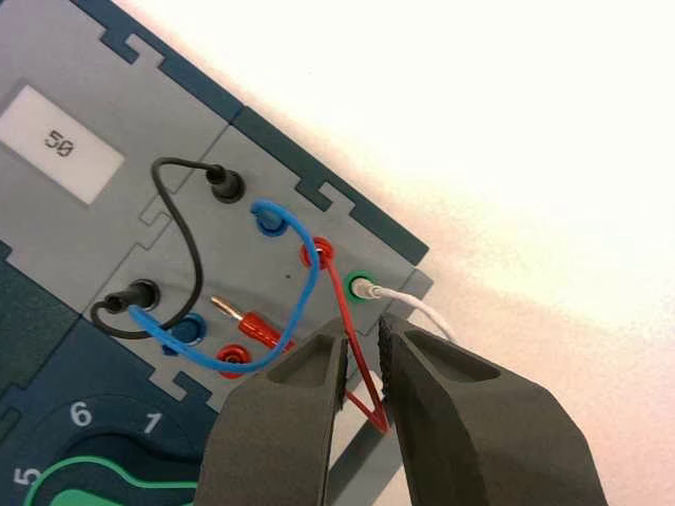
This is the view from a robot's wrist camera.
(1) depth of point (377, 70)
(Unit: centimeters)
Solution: Roughly 28.1 cm
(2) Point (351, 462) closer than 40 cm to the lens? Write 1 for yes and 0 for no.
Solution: 1
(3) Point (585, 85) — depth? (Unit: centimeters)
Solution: Roughly 30.0 cm
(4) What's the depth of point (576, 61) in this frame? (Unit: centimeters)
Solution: Roughly 29.9 cm
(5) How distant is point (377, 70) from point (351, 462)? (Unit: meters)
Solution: Roughly 0.225 m
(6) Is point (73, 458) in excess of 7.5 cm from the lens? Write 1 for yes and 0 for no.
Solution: 1
